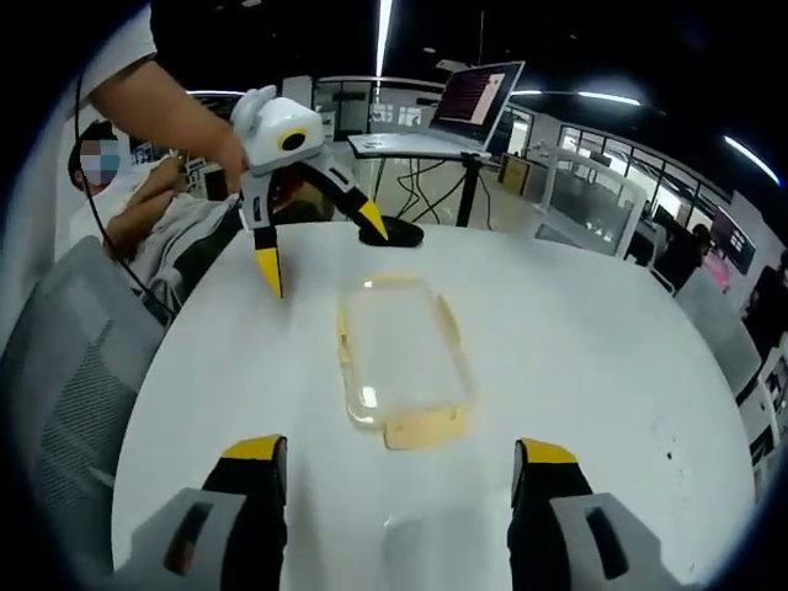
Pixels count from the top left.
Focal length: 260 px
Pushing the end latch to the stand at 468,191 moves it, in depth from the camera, farther
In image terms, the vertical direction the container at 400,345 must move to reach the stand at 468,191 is up.
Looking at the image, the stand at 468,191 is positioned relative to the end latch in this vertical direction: up.
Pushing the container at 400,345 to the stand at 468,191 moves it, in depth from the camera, farther
